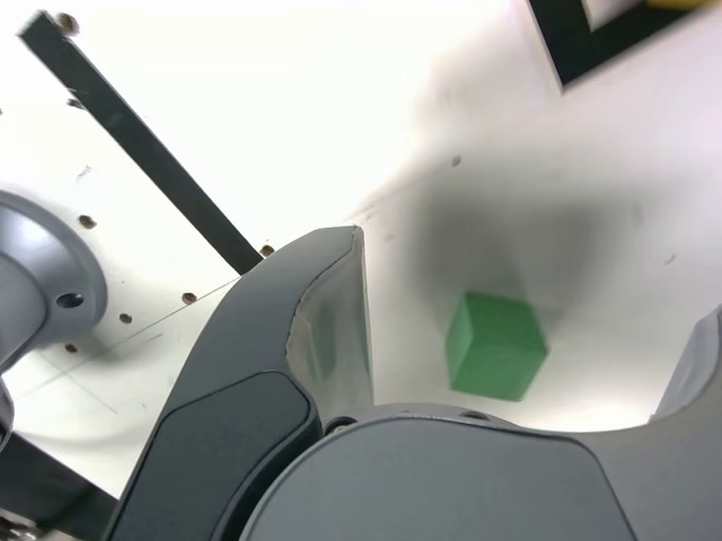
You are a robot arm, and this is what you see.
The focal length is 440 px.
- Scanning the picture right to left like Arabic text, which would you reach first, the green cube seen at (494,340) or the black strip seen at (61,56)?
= the green cube
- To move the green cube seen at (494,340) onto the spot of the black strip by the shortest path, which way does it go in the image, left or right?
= left
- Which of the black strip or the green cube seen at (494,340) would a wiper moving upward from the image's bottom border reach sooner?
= the green cube
